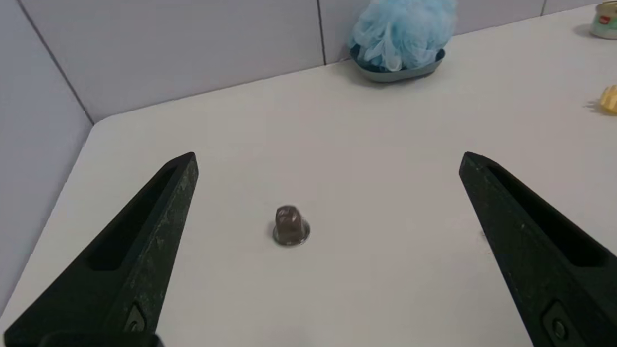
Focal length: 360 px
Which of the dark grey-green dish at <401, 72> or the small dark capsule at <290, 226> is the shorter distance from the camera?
The small dark capsule.
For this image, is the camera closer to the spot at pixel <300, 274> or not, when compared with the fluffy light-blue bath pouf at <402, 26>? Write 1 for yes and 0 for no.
1
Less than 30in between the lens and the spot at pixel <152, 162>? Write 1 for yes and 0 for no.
1
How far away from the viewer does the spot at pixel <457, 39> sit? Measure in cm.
62.3cm.
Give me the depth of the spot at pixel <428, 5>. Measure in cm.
48.7cm.
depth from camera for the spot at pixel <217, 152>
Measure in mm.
465mm.
